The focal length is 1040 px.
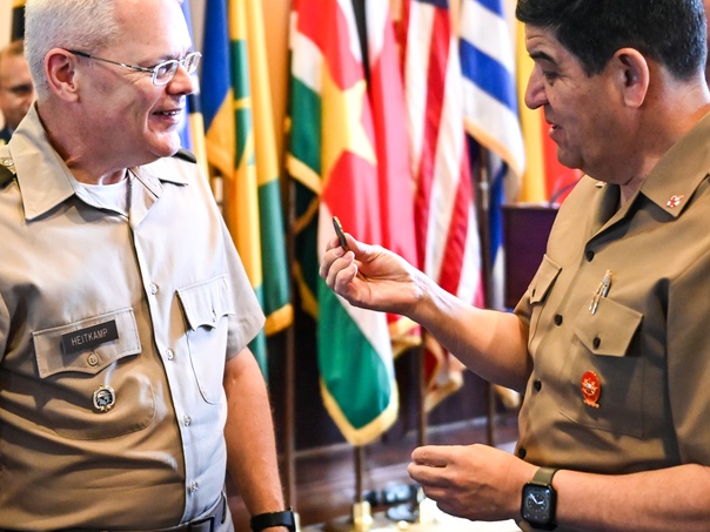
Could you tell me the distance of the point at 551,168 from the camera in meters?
4.38

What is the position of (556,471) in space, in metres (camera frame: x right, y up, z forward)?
(0.25, -0.26, 1.29)

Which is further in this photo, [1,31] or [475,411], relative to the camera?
[475,411]

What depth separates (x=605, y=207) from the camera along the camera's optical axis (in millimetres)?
1498

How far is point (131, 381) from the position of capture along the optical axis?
59.7 inches

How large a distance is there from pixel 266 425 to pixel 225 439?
3.3 inches

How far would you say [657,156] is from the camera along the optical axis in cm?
136

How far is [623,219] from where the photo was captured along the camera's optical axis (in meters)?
1.38

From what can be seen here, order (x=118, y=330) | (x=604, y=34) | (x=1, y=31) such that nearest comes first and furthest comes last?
(x=604, y=34) → (x=118, y=330) → (x=1, y=31)

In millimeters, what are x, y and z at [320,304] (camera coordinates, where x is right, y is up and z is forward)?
(-131, -147, 3954)

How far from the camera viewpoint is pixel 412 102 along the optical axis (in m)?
4.09

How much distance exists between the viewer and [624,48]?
1.28 m

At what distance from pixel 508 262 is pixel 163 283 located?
1741 millimetres

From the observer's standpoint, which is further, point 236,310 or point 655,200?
point 236,310

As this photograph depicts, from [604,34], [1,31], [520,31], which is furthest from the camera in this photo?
[520,31]

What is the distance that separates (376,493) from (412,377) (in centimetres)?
50

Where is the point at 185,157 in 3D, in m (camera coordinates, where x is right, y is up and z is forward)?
(-0.31, 0.20, 1.90)

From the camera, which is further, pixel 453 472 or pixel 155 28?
pixel 155 28

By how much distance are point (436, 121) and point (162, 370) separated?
2782 millimetres

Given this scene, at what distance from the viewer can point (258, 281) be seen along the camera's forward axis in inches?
147

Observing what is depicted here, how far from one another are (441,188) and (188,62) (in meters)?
2.59

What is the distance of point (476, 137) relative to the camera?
4218mm

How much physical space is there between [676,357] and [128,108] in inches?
33.2
